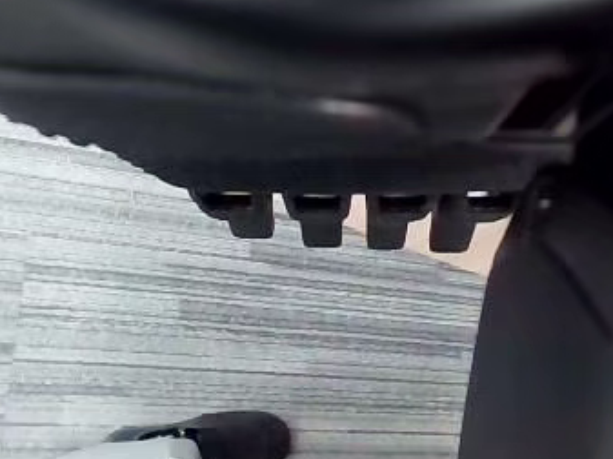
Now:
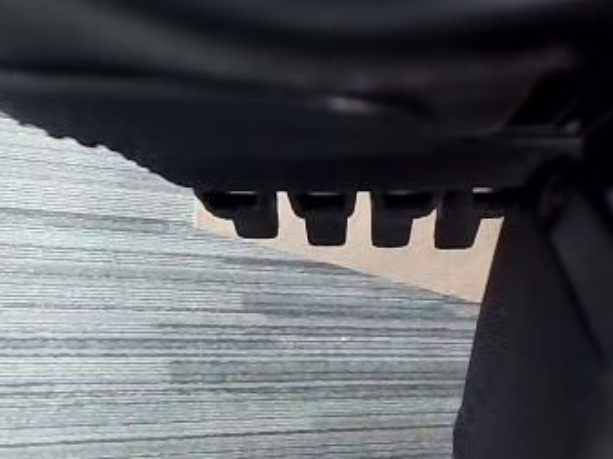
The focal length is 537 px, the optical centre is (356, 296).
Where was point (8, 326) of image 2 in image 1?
[34, 253]
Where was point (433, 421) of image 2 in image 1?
[418, 377]
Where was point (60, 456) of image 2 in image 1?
[76, 374]
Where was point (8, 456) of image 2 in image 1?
[30, 370]
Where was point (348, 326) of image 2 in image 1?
[345, 282]
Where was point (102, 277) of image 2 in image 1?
[122, 216]
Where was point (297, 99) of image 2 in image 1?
on the gripper
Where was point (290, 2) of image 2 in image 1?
on the gripper
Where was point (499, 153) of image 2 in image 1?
on the gripper
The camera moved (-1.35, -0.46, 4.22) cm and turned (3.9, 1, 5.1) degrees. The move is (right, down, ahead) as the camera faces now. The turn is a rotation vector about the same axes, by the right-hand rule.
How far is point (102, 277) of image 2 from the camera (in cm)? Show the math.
In image 1: (122, 216)
Lens distortion: small
Corrected for the turn = (122, 216) rotated by (-3.9, -1, -5.1) degrees = (108, 274)
Parallax in x = 108 − 102 = 6 px, too small to triangulate
Depth by eye ≈ 54.8 cm
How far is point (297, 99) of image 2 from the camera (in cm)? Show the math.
In image 1: it moves with the camera, so can't triangulate
Depth by eye ≈ 4.9 cm
